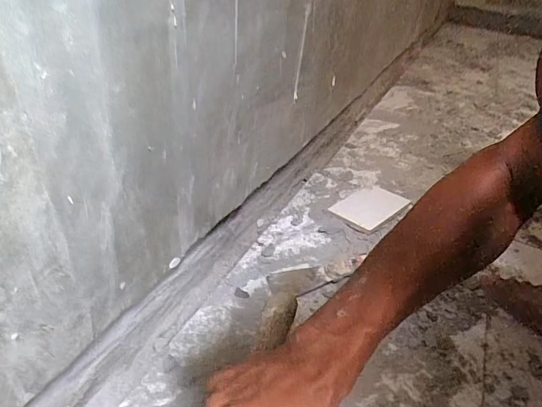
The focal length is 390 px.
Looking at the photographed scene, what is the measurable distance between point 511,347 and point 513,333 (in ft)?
0.079

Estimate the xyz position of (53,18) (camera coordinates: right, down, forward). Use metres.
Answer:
(-0.116, -0.098, 0.208)

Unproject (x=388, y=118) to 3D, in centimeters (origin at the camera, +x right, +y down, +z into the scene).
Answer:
(31.7, -22.7, 106.7)

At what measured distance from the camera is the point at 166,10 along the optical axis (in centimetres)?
27.7

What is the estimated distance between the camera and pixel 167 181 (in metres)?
0.353

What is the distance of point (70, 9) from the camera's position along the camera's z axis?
216 mm

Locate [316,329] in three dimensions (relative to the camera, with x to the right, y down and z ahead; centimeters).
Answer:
(3.3, 9.2, 28.9)

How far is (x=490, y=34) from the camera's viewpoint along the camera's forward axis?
1736 mm

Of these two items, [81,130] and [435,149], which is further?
[435,149]

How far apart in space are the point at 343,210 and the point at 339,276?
0.538 feet

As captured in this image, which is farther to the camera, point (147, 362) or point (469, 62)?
point (469, 62)

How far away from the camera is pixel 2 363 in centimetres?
25.9

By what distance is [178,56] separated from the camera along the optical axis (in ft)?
1.026

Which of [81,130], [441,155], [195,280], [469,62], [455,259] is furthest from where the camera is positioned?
[469,62]

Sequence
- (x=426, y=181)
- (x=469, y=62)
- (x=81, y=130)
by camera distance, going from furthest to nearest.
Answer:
(x=469, y=62), (x=426, y=181), (x=81, y=130)

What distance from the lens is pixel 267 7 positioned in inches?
15.10

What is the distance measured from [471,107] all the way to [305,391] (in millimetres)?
1167

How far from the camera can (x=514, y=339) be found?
509 mm

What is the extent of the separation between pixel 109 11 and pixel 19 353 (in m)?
0.234

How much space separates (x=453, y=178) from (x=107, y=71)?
279 millimetres

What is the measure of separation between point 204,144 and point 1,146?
198 mm

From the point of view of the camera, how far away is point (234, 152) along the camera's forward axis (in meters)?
0.456

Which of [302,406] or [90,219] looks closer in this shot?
[302,406]
